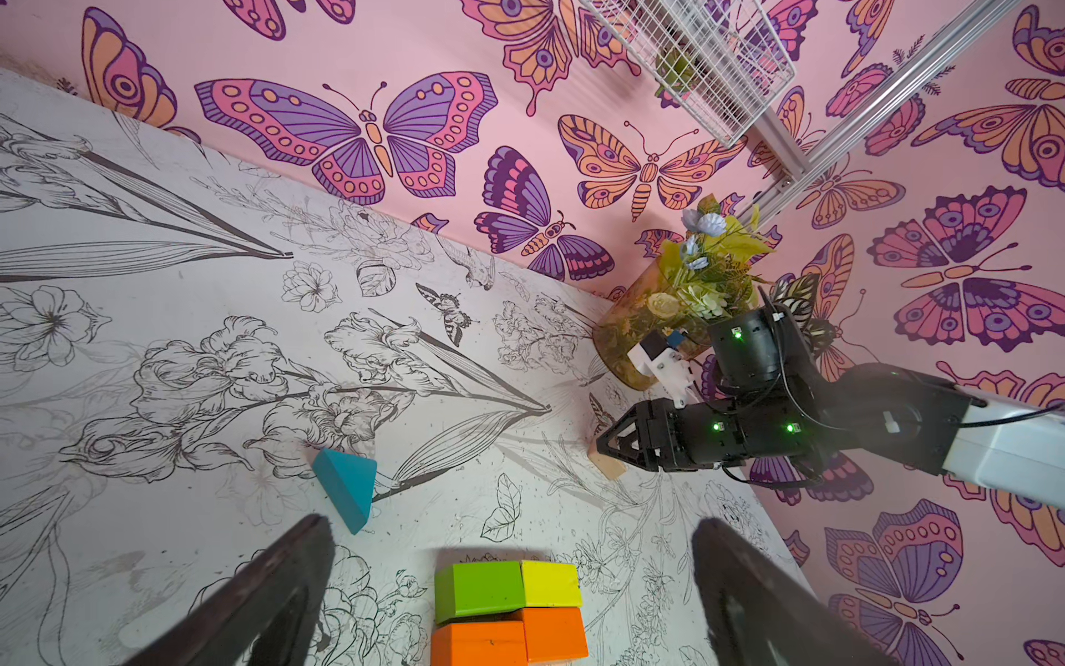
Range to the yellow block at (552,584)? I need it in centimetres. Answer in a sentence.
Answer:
In camera coordinates, the yellow block at (552,584) has a depth of 30.7 cm.
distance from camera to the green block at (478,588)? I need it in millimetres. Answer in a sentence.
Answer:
The green block at (478,588) appears at a camera distance of 270 mm.
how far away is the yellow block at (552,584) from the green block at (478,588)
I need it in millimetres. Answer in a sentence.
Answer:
A straight line from the green block at (478,588) to the yellow block at (552,584) would be 71 mm long.
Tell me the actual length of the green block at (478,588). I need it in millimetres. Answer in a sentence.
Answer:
A ruler laid along the green block at (478,588) would read about 66 mm.
